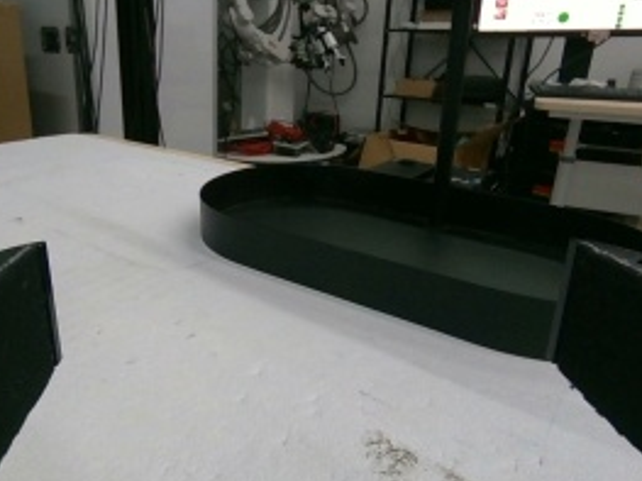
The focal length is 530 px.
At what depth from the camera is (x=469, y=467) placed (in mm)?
187

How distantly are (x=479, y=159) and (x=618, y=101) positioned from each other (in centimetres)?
134.2

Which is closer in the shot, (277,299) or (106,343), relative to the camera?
(106,343)

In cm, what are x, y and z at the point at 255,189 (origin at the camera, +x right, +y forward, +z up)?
(-5.7, 44.3, 4.3)

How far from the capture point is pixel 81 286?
28.7 cm

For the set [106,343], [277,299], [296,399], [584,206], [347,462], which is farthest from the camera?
[584,206]

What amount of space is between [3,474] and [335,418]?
0.117 meters

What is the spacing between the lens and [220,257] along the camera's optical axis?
13.37 inches

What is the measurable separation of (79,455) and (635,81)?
1813mm

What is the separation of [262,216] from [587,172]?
166.6cm

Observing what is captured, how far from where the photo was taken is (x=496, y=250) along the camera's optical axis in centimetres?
37.5

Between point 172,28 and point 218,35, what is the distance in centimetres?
38.9

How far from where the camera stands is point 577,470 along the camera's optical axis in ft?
0.626

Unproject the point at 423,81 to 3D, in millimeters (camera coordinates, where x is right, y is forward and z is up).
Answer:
(600, 3309, 956)

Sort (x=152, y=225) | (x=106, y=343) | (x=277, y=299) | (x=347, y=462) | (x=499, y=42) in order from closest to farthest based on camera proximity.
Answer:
(x=347, y=462) < (x=106, y=343) < (x=277, y=299) < (x=152, y=225) < (x=499, y=42)

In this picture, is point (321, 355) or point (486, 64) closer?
point (321, 355)

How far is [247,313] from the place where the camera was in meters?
0.272

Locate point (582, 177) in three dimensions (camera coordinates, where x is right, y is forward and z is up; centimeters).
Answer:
(82.5, 182.9, 20.4)

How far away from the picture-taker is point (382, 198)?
17.20 inches

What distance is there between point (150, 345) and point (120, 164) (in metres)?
0.375

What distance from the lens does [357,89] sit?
3733mm

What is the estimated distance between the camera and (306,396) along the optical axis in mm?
214

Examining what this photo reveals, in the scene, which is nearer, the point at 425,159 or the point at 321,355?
the point at 321,355
